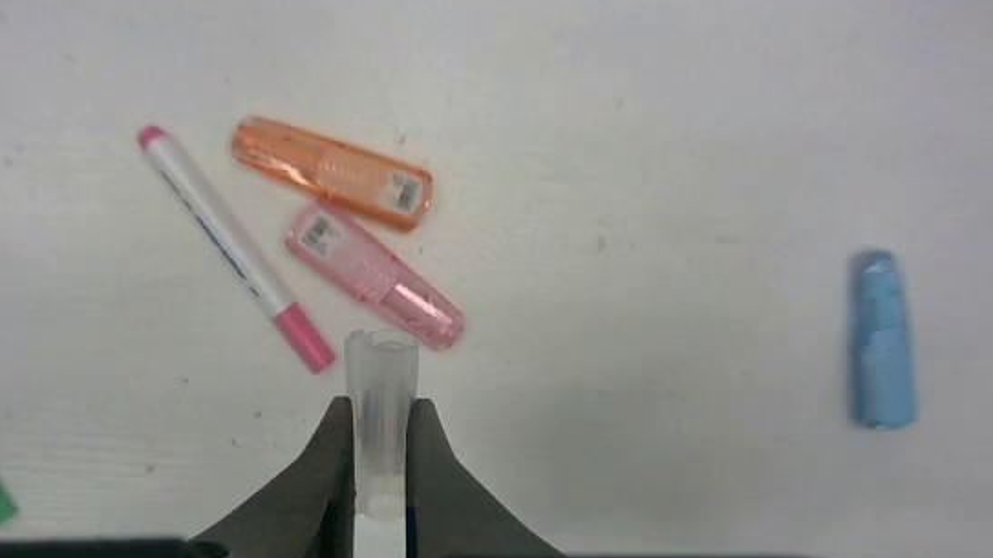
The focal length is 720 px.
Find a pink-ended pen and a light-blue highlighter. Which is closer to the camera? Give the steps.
Pink-ended pen: pixel (236, 251), depth ~ 29.4 cm
Light-blue highlighter: pixel (882, 341), depth ~ 33.3 cm
Compare the depths: 29.4 < 33.3
Closer: pink-ended pen
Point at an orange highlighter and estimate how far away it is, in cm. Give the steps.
Pixel: (330, 172)
Endpoints: (235, 133), (428, 206)
Apparent span = sqrt((428 - 235)**2 + (206 - 133)**2) = 206 px
Real span ~ 8.5 cm
Depth = focal length * real span / apparent span = 720 * 8.5 / 206 = 29.7 cm
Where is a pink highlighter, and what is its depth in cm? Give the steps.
Pixel: (372, 275)
Endpoints: (295, 216), (456, 337)
Apparent span = sqrt((456 - 295)**2 + (337 - 216)**2) = 201 px
Real span ~ 8.4 cm
Depth = focal length * real span / apparent span = 720 * 8.4 / 201 = 30.1 cm
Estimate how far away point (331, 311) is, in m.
0.308
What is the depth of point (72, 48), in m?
0.290
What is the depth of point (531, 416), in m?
0.322
